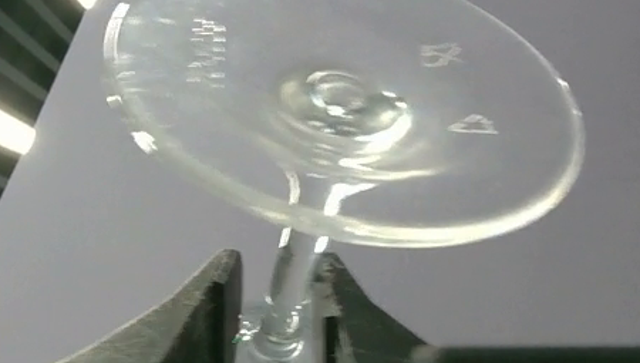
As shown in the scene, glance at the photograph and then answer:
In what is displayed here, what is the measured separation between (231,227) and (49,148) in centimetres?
21.2

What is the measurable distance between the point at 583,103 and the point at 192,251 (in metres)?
0.413

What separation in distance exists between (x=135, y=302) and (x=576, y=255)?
437 millimetres

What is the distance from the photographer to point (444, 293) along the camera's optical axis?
0.601 metres

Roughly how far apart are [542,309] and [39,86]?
9.188 feet

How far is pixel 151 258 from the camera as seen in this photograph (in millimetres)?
621

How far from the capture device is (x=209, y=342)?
0.108 metres

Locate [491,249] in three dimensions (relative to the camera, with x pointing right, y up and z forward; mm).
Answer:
(165, -66, 601)

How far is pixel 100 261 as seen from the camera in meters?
0.625

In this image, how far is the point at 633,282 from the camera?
23.33 inches

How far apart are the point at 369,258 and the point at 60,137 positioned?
1.131 ft

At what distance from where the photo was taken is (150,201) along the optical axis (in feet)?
2.058

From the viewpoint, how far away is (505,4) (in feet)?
2.043

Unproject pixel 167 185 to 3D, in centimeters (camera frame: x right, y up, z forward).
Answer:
(-15.7, -0.5, 62.8)

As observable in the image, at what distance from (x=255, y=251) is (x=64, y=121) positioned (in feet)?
0.802

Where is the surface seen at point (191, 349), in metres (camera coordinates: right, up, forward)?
(-0.019, -0.025, 0.089)

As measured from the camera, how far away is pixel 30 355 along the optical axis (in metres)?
0.619

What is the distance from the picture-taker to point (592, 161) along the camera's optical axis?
60.5cm
